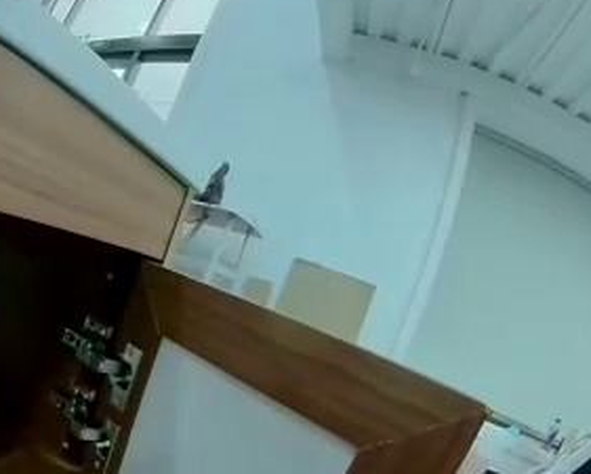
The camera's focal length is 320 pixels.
**Along the viewing direction, how far away is the point at (364, 142)?
1: 0.29 metres
2: 0.60 metres
3: 1.22 metres
4: 2.49 metres**
4

**From this vantage point, how far off is the point at (205, 144)?
1: 5.64 metres
2: 0.55 metres
3: 1.19 metres
4: 2.59 metres**
4

**Which of the point at (287, 215) or the point at (152, 72) is the shorter distance from the camera?
1: the point at (287, 215)
2: the point at (152, 72)**
1

**Camera distance of the point at (390, 249)?
1: 4.26 metres
2: 0.69 metres
3: 1.26 metres
4: 2.32 metres**
4

**Between the point at (152, 72) and the point at (364, 142), how far is it?
1: 0.53 metres
2: 1.11 metres
3: 2.31 metres
4: 0.26 metres**
3

**Estimate how far from the lens the point at (465, 295) is.
1: 2.39 metres
2: 1.24 metres**
1

**Give the depth of the point at (421, 137) relative to the camera.
1: 7.03 metres
2: 4.18 metres
3: 2.48 metres
4: 11.84 metres**
3

**Measure how far the point at (465, 295) and the point at (205, 144) are from each other.
1: 5.05 metres
2: 1.06 metres
3: 2.32 metres
4: 11.01 metres**
3

